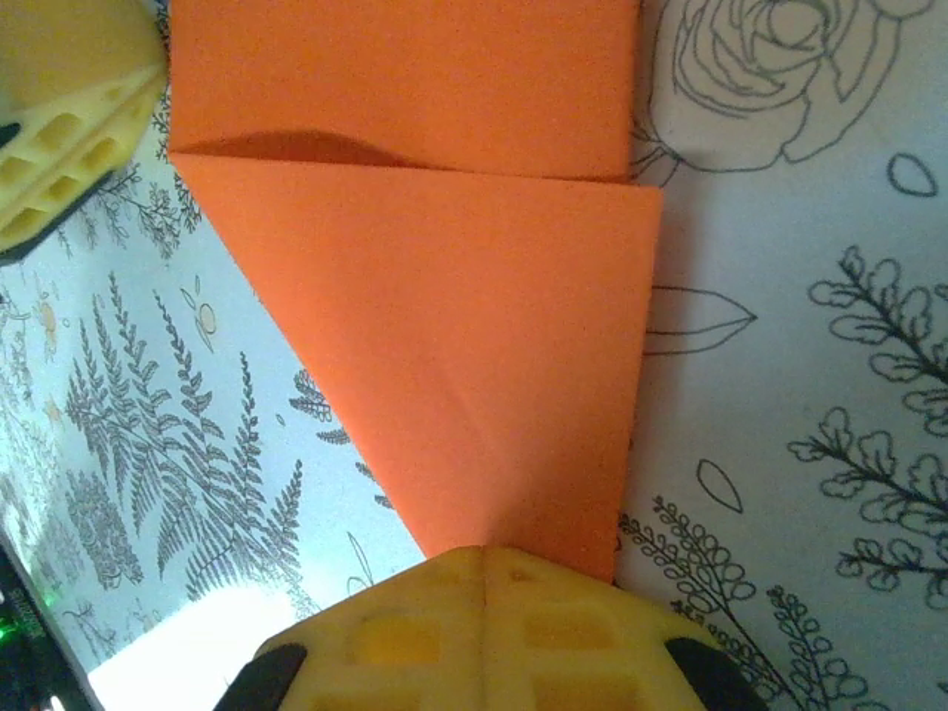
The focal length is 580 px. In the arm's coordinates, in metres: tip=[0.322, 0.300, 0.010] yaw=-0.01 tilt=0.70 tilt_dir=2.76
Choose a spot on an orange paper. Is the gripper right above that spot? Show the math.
Orange paper: at (462, 304)
Spot straight below the gripper: (491, 571)
Offset right in the picture ≈ 0.001 m
Offset up in the picture ≈ 0.045 m
Picture right, in the arm's axes = (cos(yaw), sin(yaw)) = (cos(-0.01), sin(-0.01)) = (1.000, -0.010)
Picture up, in the arm's axes = (-sin(yaw), cos(yaw)) = (0.010, 1.000)
Move = offset right · picture right + offset up · picture up = 0.001 · (1.000, -0.010) + 0.045 · (0.010, 1.000) = (0.001, 0.045) m
Goal = tip + move = (0.322, 0.300) + (0.001, 0.045) = (0.323, 0.345) m
Length of the move = √(0.001² + 0.045²) = 0.045 m
Lined up (within 0.02 m)? 0.045 ≥ 0.02, so no
